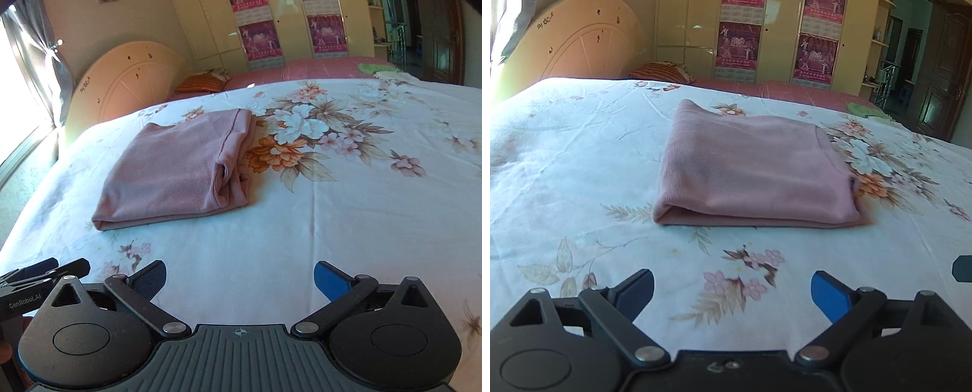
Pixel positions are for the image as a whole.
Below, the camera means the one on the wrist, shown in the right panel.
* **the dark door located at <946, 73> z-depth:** 2.327 metres
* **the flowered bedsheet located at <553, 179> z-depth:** 0.319 metres
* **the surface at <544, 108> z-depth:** 0.463 metres
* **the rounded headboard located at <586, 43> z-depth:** 1.150 metres
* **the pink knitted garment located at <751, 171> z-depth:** 0.324 metres
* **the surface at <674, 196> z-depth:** 0.268 metres
